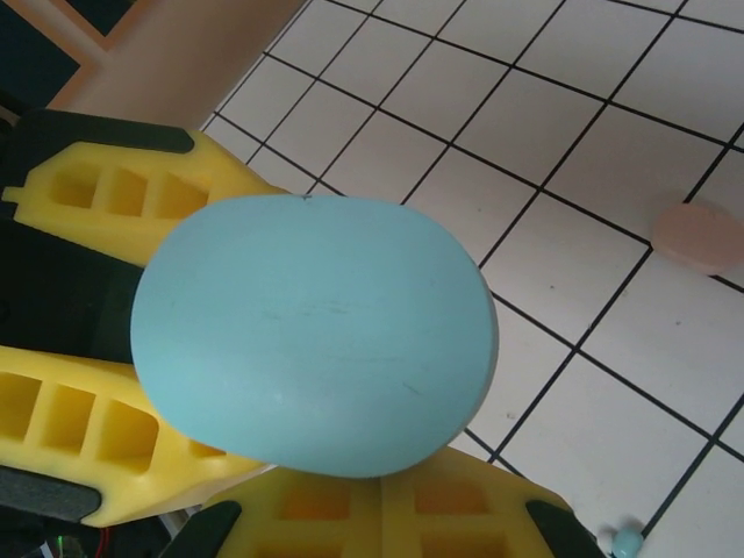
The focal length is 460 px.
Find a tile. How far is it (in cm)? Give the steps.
Pixel: (530, 121)
Endpoints: (498, 163), (557, 86)
Size in pixels = √((557 − 498)² + (163 − 86)²) = 97 px
Physical size ≈ 9.3 cm
Depth = focal length × physical size / size in pixels = 460 × 9.3 / 97 = 44.1 cm
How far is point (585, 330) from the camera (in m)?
0.348
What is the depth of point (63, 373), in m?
0.085
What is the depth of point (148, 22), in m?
0.545
